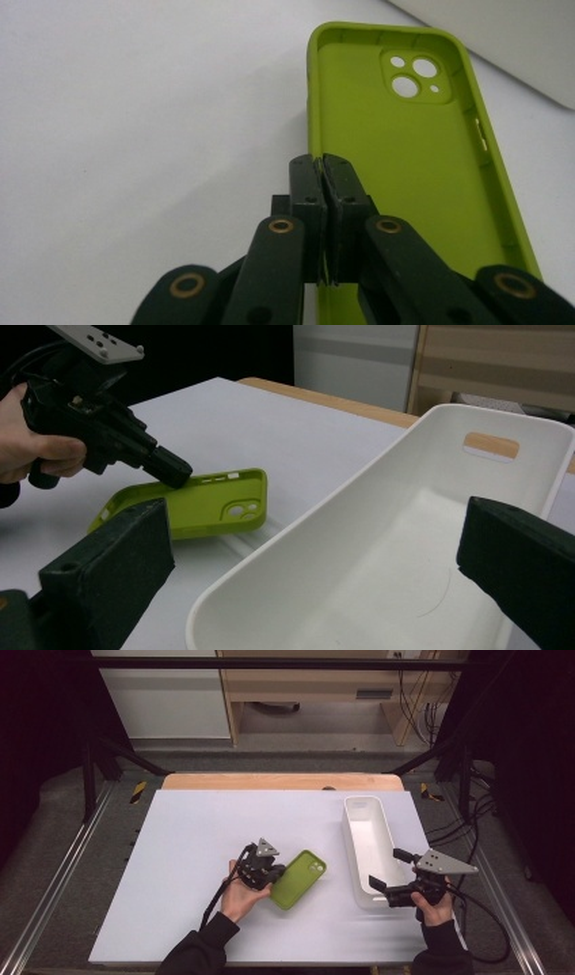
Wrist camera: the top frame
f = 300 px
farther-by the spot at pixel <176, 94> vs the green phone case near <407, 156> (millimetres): 63
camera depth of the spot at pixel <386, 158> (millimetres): 109
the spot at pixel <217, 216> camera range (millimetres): 142
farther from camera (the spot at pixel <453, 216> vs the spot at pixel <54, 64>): spot at pixel <54, 64>
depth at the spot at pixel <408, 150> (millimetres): 112
